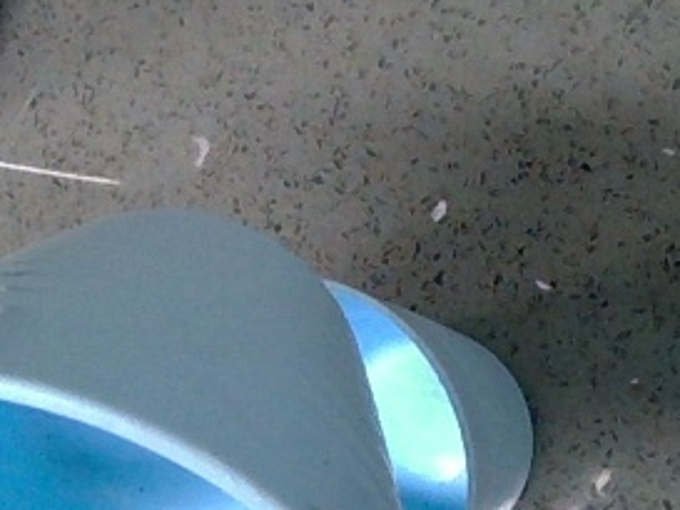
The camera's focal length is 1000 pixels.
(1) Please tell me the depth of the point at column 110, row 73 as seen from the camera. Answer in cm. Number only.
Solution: 32.2
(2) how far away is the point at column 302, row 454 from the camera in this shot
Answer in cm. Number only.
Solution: 8.3
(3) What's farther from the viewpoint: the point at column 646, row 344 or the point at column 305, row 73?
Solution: point at column 305, row 73
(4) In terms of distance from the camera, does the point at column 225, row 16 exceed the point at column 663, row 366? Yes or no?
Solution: Yes
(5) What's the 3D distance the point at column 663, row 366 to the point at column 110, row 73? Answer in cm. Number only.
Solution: 19.2
